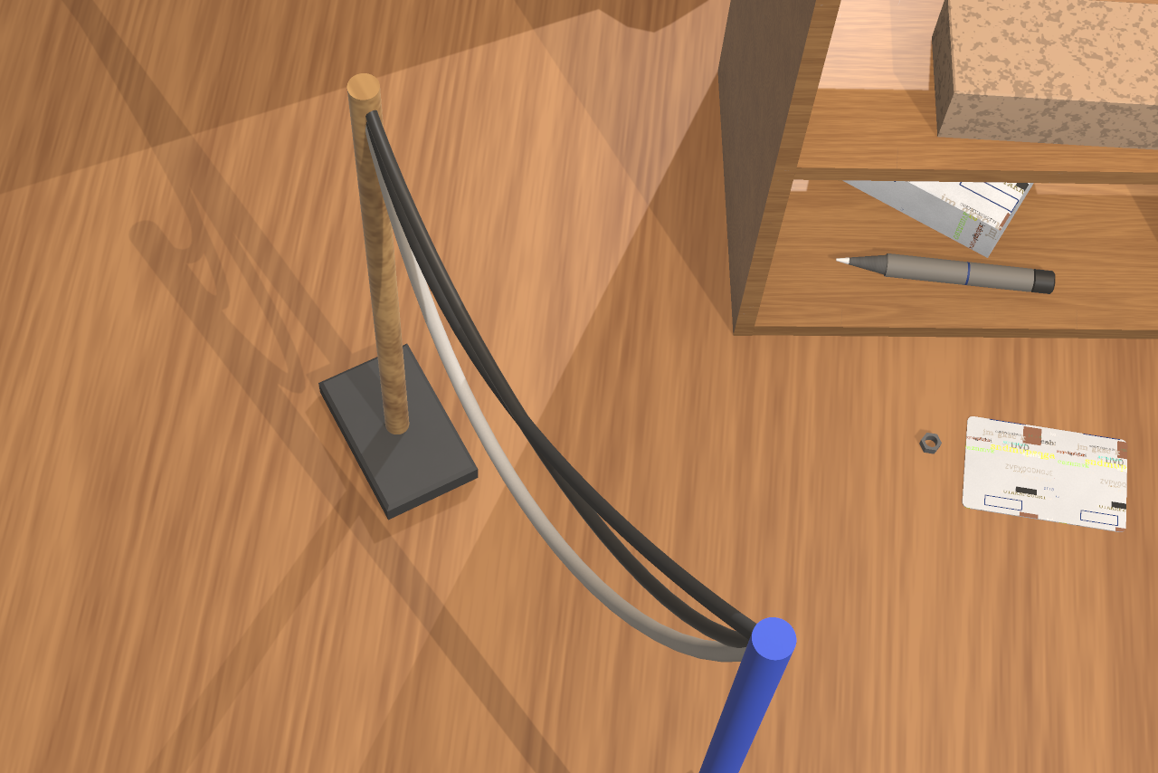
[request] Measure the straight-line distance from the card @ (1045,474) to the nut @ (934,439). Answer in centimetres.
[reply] About 6.1 cm.
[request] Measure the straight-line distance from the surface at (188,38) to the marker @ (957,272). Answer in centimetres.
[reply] About 46.4 cm.
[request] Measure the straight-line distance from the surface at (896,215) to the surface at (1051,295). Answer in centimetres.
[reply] About 9.6 cm.
